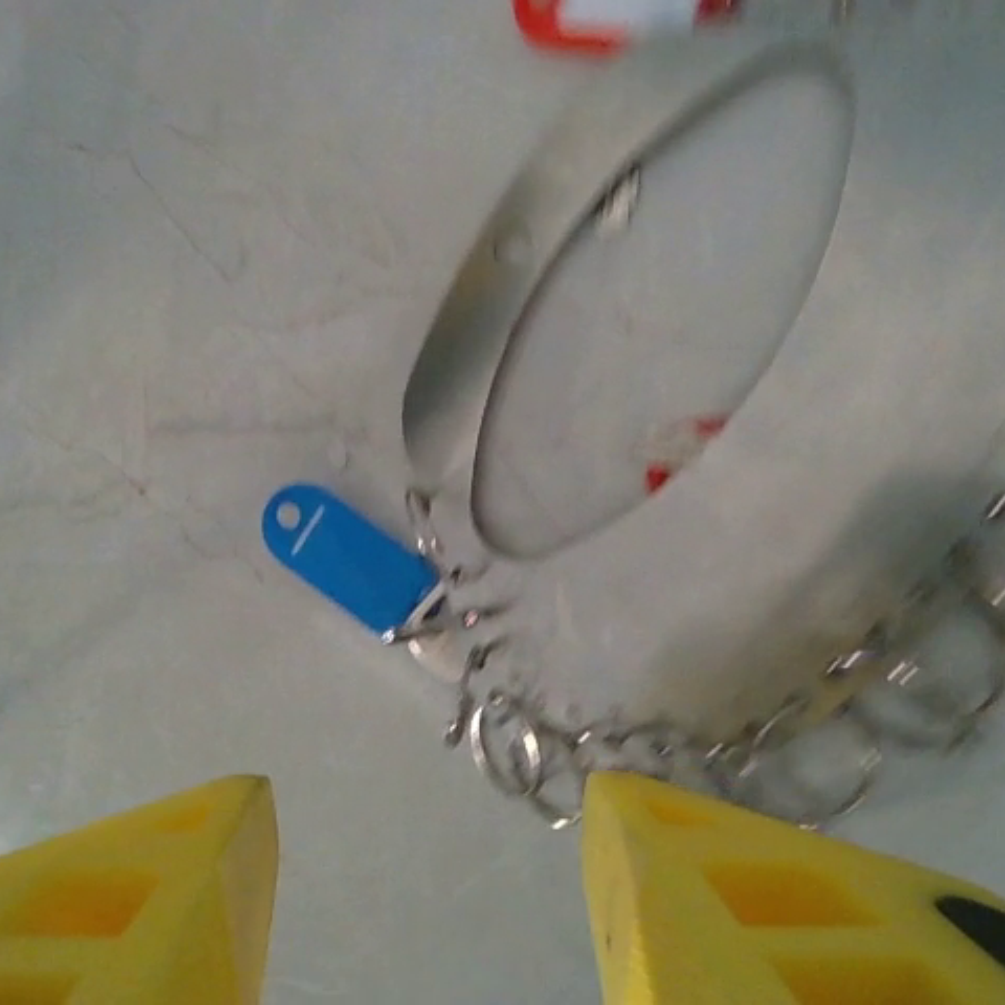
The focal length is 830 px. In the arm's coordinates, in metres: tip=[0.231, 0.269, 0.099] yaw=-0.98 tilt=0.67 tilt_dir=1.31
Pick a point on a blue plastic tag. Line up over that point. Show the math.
Blue plastic tag: pixel (346, 555)
Where the gripper would land: (626, 679)
Error right in the picture ≈ -0.065 m
Error up in the picture ≈ 0.025 m
Picture right, in the arm's axes = (cos(yaw), sin(yaw)) = (cos(-0.98), sin(-0.98)) = (0.557, -0.830)
Picture up, in the arm's axes = (-sin(yaw), cos(yaw)) = (0.830, 0.557)
Move = error right * picture right + error up * picture up = -0.065 * (0.557, -0.830) + 0.025 * (0.830, 0.557) = (-0.015, 0.068) m
New position = tip + move = (0.231, 0.269) + (-0.015, 0.068) = (0.216, 0.337) m
Length of the move = sqrt((-0.015)^2 + 0.068^2) = 0.070 m
Lined up before the move (within 0.02 m)? 0.070 >= 0.02, so no
